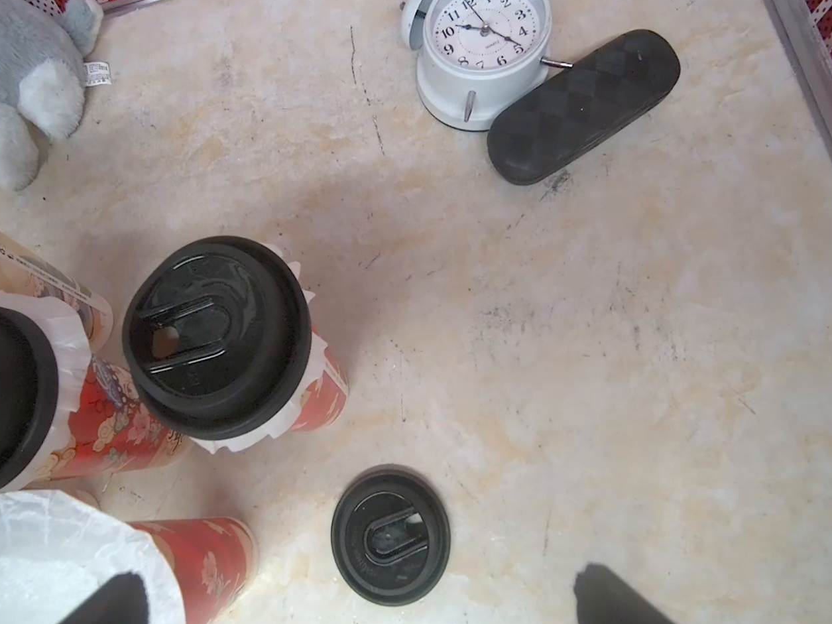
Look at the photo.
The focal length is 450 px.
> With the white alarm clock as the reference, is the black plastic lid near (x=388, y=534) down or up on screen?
down
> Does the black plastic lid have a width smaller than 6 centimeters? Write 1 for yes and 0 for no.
0
